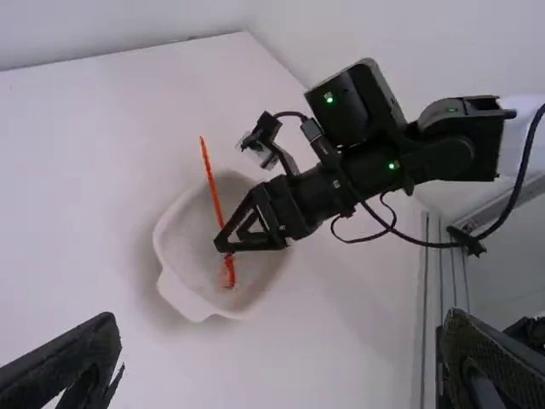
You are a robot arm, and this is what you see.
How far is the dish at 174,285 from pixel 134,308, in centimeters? 4.9 centimeters.
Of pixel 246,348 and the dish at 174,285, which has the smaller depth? The dish at 174,285.
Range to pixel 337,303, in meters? 0.492 meters.
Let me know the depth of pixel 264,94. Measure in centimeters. 72.8 centimeters.
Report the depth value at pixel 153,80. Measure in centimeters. 52.7 centimeters.
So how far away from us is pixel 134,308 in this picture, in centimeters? 31.7 centimeters.
